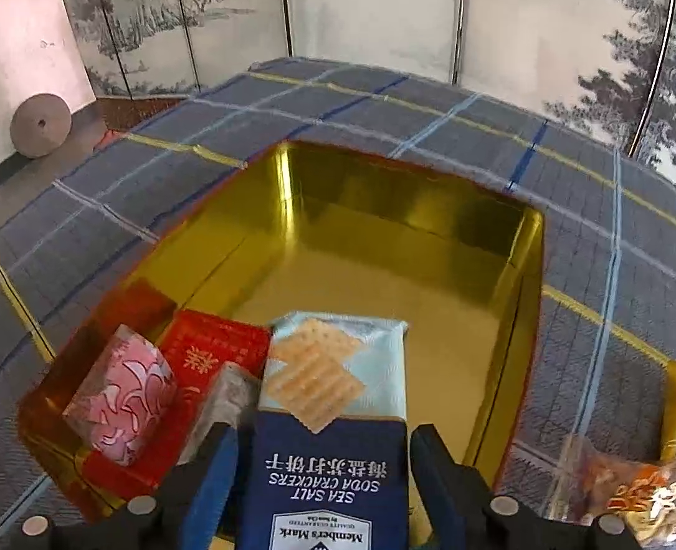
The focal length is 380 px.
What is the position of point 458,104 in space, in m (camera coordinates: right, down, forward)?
(0.152, -0.220, 0.436)

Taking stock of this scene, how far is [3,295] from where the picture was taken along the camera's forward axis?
8.92 inches

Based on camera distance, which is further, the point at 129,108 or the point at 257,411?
the point at 129,108

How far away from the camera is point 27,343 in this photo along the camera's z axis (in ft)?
0.634

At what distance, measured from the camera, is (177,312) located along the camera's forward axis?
0.204 metres

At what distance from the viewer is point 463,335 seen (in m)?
0.196

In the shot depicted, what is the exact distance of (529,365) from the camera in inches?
4.96

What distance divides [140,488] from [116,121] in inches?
86.80

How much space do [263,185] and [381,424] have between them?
0.175 m

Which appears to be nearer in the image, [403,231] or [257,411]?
[257,411]

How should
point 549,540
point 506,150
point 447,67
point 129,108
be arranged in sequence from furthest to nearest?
point 129,108, point 447,67, point 506,150, point 549,540

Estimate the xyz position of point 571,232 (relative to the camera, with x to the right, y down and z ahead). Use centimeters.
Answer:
(18.4, -4.0, 26.3)

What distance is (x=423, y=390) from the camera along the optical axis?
17.5 cm

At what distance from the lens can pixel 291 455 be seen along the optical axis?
11.2 centimetres

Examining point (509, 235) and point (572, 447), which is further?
point (509, 235)

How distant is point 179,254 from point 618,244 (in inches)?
12.83

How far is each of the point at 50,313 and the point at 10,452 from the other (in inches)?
4.06

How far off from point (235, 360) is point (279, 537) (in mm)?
93

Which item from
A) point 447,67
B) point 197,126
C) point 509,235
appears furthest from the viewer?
point 447,67

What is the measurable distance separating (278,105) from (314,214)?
0.237 m

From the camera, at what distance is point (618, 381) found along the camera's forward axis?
173 mm

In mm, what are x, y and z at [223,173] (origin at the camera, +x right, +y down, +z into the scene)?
(-98, -90, 316)

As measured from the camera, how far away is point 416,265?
231mm
